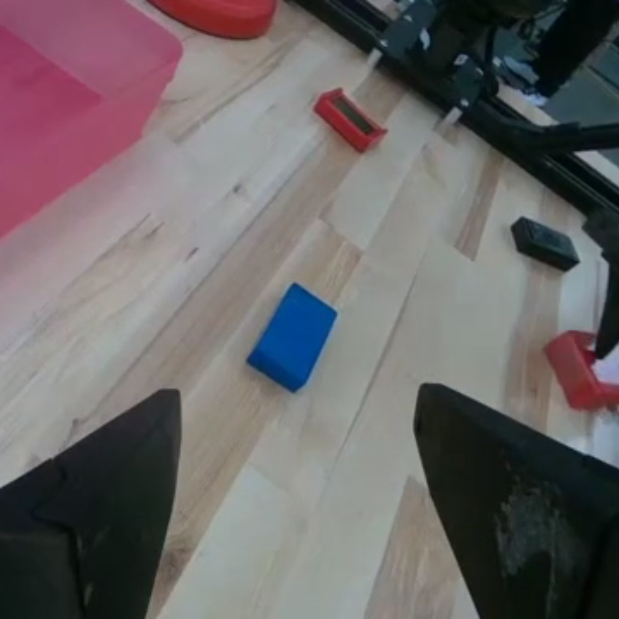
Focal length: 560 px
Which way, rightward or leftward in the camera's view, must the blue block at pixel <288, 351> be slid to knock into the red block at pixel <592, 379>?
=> Rightward
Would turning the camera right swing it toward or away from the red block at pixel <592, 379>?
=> Toward
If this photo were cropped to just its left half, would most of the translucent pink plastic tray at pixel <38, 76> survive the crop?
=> Yes
